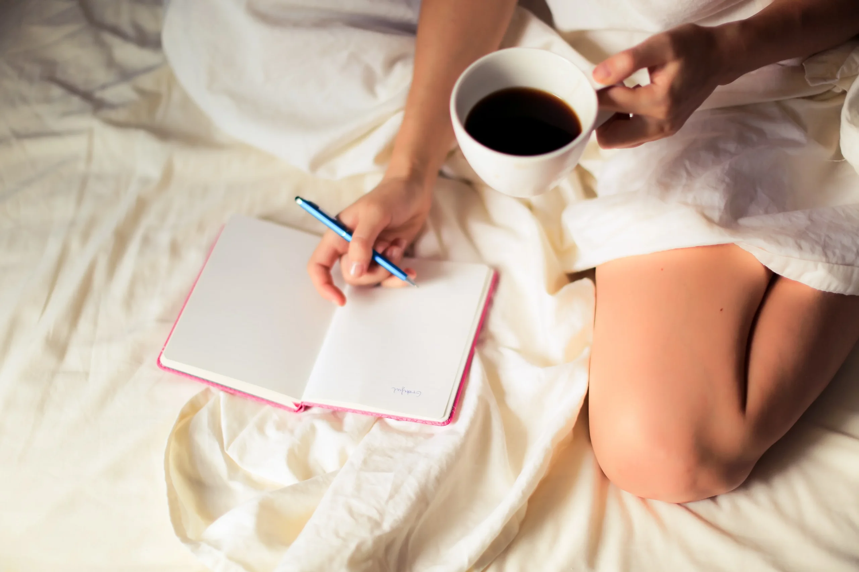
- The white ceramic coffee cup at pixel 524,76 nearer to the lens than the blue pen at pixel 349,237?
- Yes.
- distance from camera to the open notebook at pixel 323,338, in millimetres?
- 831 mm.
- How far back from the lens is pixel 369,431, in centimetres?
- 77.5 cm.
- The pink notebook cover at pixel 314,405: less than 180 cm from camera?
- Yes.
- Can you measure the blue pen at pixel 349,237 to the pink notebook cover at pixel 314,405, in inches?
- 5.9 in.
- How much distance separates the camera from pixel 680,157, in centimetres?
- 79.4 cm.
